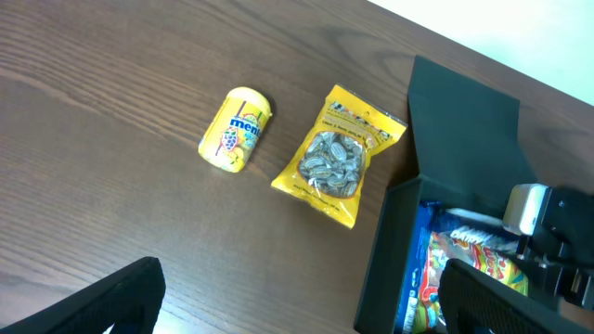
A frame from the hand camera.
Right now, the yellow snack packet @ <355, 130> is 31.2 centimetres from the gripper tips.
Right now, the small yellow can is 26.0 centimetres from the gripper tips.
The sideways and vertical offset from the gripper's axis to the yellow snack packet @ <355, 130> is 7.2 centimetres to the right and 5.5 centimetres down.
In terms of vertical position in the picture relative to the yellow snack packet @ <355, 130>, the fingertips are further down.
